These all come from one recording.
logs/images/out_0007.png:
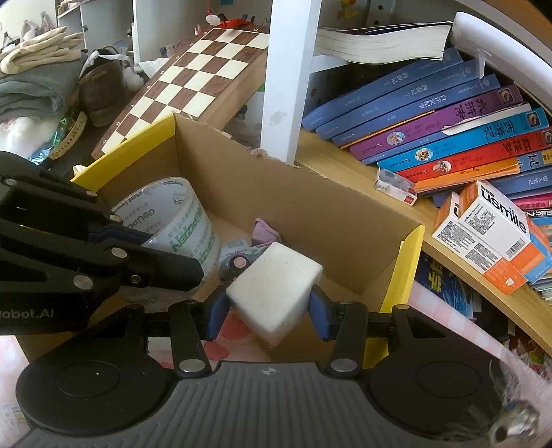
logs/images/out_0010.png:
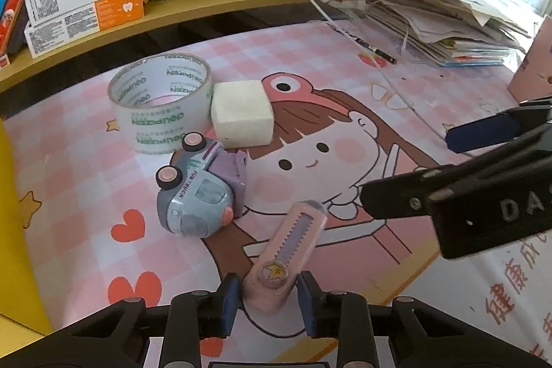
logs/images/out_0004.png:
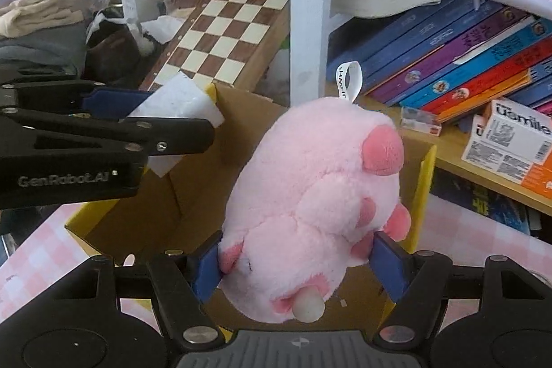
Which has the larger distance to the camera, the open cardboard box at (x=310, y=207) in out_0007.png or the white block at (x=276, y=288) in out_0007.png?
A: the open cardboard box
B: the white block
A
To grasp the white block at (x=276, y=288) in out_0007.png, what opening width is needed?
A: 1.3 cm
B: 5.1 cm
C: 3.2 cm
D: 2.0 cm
B
